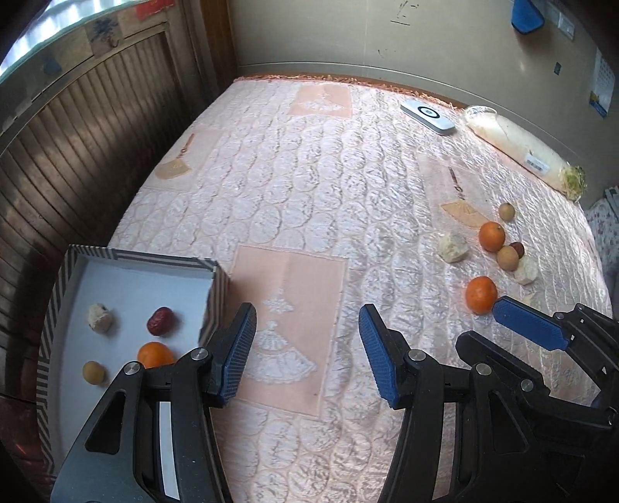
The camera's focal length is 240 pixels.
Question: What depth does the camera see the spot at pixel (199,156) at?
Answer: around 29.0 centimeters

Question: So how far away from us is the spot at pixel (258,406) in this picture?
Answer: around 15.1 centimeters

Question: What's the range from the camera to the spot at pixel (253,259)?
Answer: around 21.1 centimeters

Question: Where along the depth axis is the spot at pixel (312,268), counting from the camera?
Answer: around 20.5 centimeters

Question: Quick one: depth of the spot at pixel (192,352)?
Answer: around 7.6 centimeters

